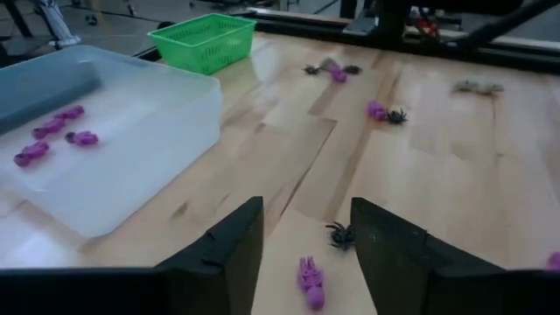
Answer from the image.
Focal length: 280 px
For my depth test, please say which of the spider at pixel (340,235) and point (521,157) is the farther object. point (521,157)
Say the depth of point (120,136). approximately 33.5 centimeters
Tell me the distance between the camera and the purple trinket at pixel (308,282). approximately 19.0 centimeters
